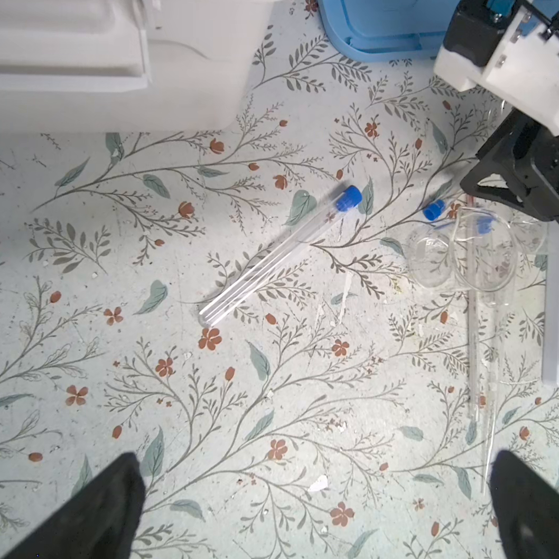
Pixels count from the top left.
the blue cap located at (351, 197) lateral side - right
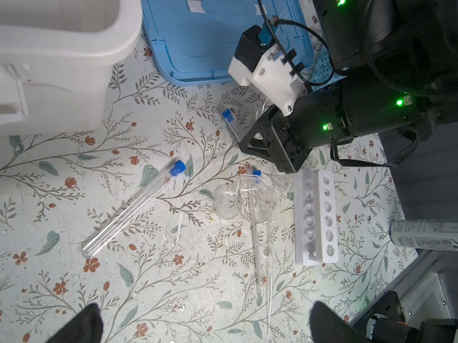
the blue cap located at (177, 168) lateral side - left
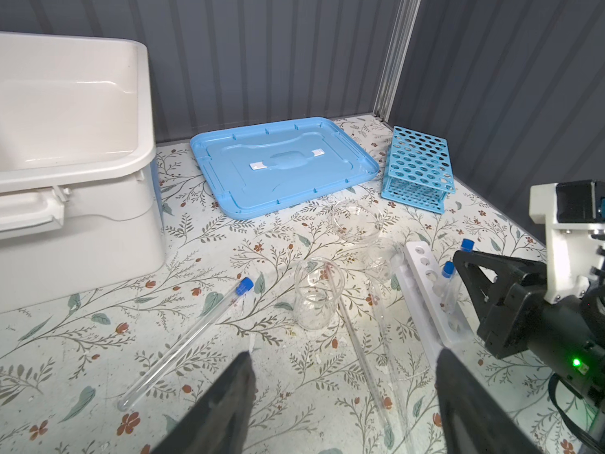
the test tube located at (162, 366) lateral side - left
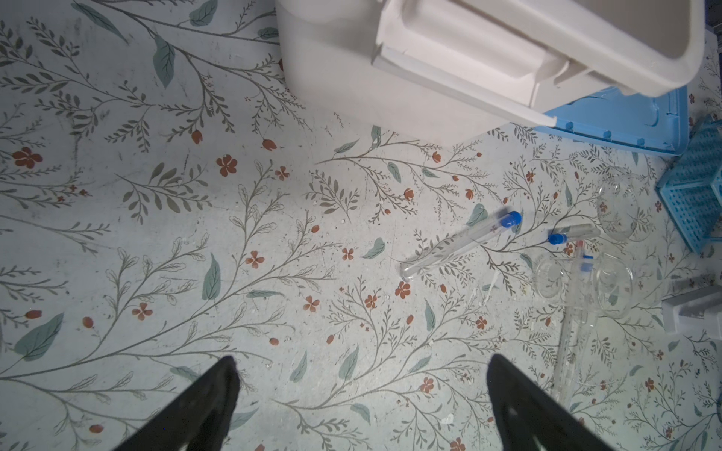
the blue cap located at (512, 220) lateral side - right
